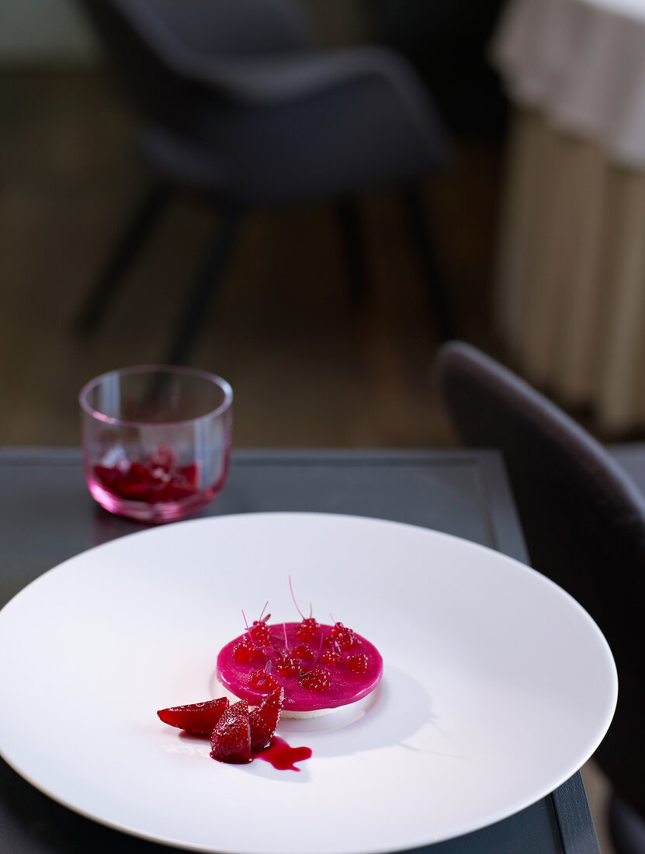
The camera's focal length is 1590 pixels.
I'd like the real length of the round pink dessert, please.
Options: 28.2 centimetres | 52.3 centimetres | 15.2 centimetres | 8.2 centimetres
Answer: 8.2 centimetres
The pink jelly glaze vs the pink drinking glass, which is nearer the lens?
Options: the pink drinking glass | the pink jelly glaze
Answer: the pink jelly glaze
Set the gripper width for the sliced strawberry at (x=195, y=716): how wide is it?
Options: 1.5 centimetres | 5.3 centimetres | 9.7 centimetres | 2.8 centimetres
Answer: 1.5 centimetres
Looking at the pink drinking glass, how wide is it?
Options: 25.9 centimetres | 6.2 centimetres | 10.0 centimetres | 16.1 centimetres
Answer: 10.0 centimetres
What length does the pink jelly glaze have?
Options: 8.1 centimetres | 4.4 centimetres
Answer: 8.1 centimetres
